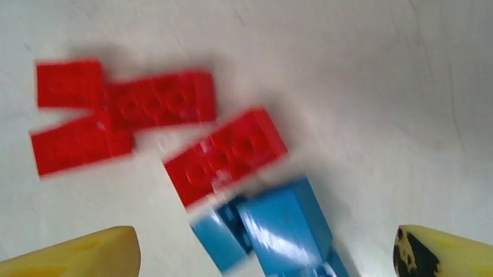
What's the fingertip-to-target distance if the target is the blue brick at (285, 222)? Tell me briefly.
About 7.5 cm straight-line.

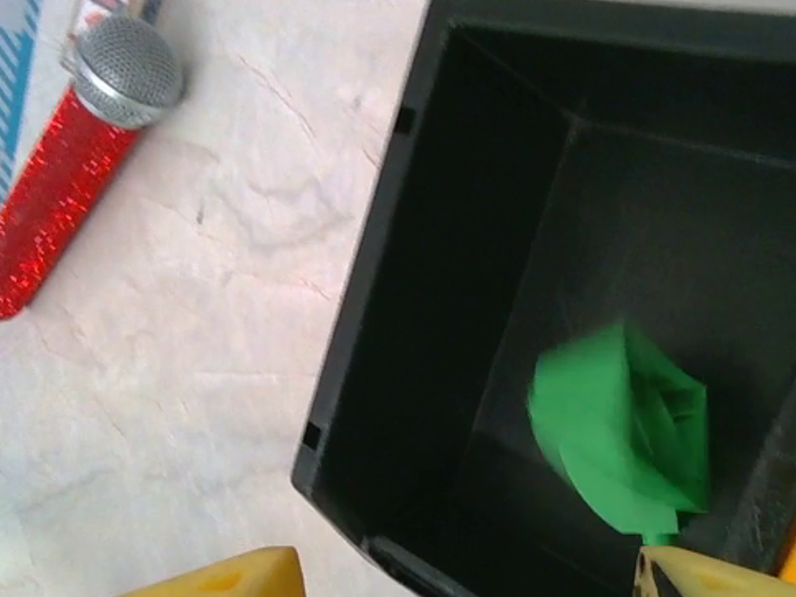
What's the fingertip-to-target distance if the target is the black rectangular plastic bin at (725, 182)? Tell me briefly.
About 15.4 cm straight-line.

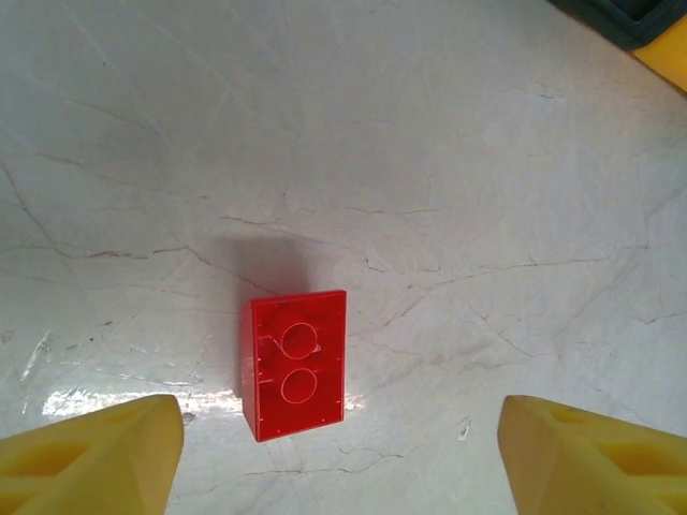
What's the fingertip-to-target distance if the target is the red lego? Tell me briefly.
About 4.9 cm straight-line.

